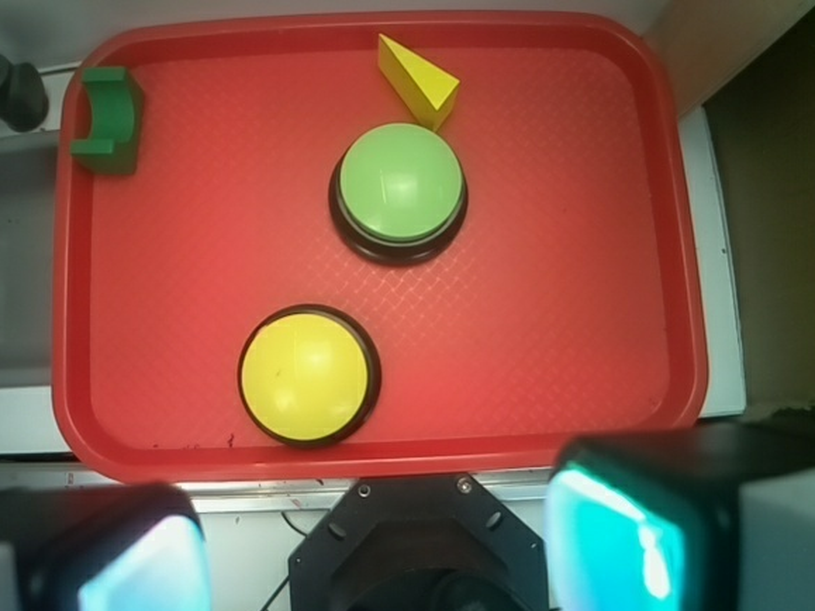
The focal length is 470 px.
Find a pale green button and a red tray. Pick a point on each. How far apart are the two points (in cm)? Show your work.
Pale green button: pixel (399, 187), depth ≈ 27.9 cm
Red tray: pixel (586, 282), depth ≈ 30.6 cm
Gap in the image plane ≈ 13.7 cm
Depth gap = 30.6 - 27.9 = 2.7 cm
Straight-line distance = √(gap in the image plane² + depth gap²) = √(13.7² + 2.7²) = 14.0 cm
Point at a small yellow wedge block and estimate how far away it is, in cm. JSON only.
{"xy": [420, 79], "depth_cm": 28.6}
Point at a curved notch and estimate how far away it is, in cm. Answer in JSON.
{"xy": [109, 118], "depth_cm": 29.8}
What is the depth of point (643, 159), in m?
0.31
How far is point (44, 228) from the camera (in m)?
0.32
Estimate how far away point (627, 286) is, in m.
0.31
